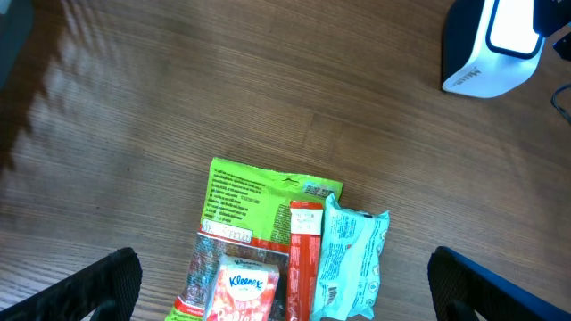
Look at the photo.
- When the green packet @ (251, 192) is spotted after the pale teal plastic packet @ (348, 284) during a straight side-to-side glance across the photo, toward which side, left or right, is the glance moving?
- Left
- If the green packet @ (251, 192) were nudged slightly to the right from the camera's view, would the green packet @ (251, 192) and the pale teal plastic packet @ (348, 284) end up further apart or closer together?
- Closer together
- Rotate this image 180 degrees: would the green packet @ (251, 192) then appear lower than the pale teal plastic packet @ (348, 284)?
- Yes
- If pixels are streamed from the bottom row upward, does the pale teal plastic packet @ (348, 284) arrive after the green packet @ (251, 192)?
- No
